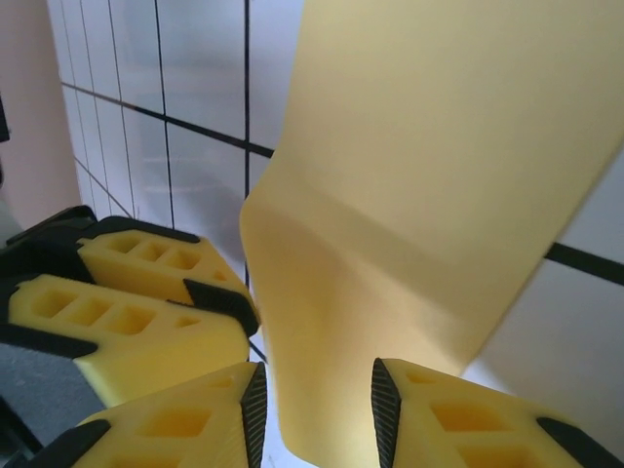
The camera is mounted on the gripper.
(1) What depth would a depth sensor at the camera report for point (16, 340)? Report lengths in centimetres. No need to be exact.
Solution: 9
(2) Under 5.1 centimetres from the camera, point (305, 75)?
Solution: Nope.
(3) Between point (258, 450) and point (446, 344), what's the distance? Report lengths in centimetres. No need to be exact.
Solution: 5
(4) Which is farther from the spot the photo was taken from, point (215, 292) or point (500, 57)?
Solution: point (215, 292)
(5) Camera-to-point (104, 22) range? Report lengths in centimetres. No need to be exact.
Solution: 30
